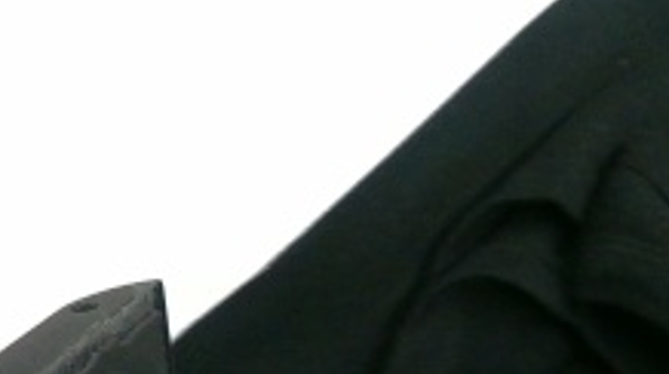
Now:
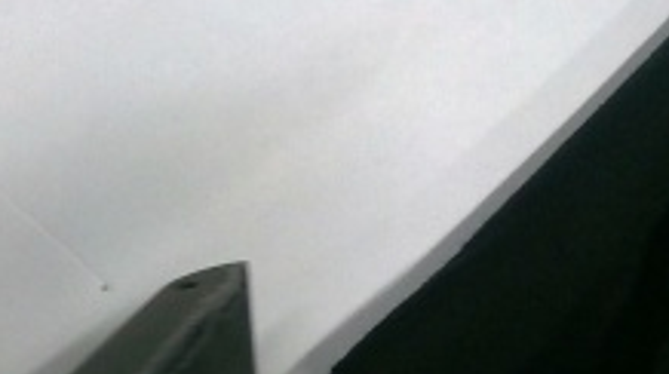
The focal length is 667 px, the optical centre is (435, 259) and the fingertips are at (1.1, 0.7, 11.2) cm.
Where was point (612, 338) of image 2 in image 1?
[388, 324]
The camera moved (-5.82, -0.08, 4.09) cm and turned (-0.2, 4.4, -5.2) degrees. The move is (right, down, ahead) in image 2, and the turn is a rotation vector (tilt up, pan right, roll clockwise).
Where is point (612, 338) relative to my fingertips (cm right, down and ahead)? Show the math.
Match in image 1: (388, 324)
Lens distortion: small
Corrected for the turn = (388, 324) rotated by (0.2, -4.4, 5.2) degrees = (331, 315)
Parallax in x = 331 - 612 = -281 px
Pixels from centre = 331 - 435 = -104 px
Depth = (focal length * move right - pixels from centre * move ahead) / parallax = (667 * (-5.82) - (-104) * 4.09) / (-281) = (-3881.94 - (-425.36)) / (-281) = -3456.58 / (-281) = 12.3 cm
Right of the camera = (x - centre x) * depth / focal length = (612 - 435) * 12.3 / 667 = 3.3 cm
Down from the camera = (y - centre y) * depth / focal length = (338 - 259) * 12.3 / 667 = 1.5 cm
From the fingertips = (right, down, depth) - fingertips = (3.3, 1.5, 12.3) - (1.1, 0.7, 11.2) = (2.2, 0.8, 1.1) cm
Between the fingers? maybe
